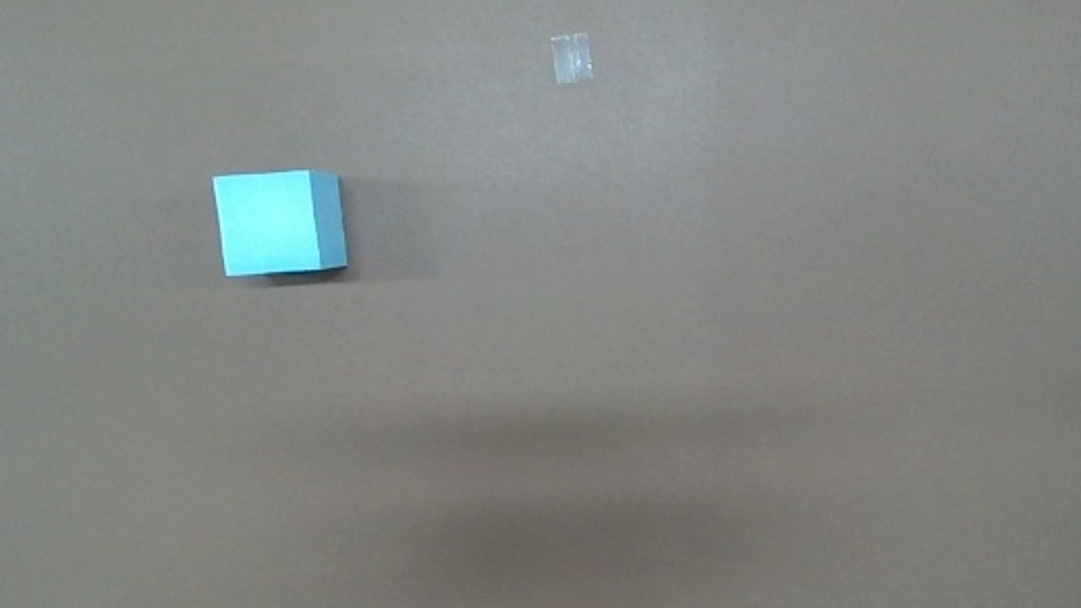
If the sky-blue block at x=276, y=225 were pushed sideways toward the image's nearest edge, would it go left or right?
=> Left
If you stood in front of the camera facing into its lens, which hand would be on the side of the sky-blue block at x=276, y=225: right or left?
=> Right
